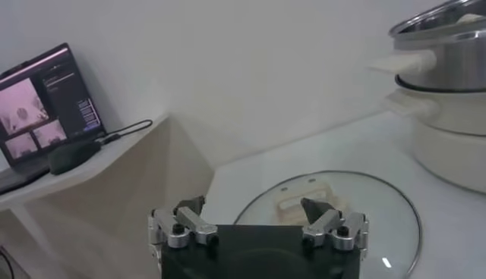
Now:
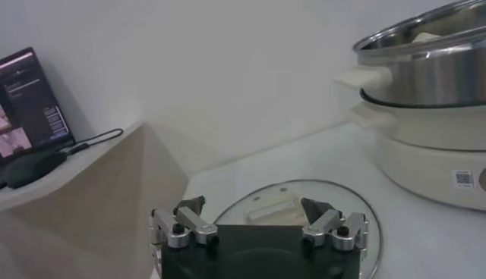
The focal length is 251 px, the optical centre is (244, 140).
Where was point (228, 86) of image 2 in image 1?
[254, 77]
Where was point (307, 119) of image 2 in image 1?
[334, 110]
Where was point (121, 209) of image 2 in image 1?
[148, 199]
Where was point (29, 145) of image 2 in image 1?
[64, 137]
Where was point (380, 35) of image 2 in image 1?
[418, 18]
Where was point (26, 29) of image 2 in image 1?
[61, 26]
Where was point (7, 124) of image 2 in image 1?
[45, 117]
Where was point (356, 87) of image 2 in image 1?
[393, 73]
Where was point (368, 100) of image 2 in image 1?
[406, 86]
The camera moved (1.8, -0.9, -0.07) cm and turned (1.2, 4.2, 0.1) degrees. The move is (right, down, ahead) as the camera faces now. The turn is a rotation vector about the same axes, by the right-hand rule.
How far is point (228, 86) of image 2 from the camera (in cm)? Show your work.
In image 1: (254, 77)
Lens distortion: small
Without the rotation = (254, 77) rotated by (-1.2, -4.2, -0.1) degrees = (235, 83)
Disparity in x = 235 - 228 = 7 px, too small to triangulate
Estimated depth ≈ 62.9 cm
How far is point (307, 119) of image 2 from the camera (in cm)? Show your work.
In image 1: (334, 110)
Lens distortion: small
Without the rotation = (334, 110) rotated by (-1.2, -4.2, -0.1) degrees = (314, 116)
Disparity in x = 314 - 307 = 7 px, too small to triangulate
Estimated depth ≈ 65.5 cm
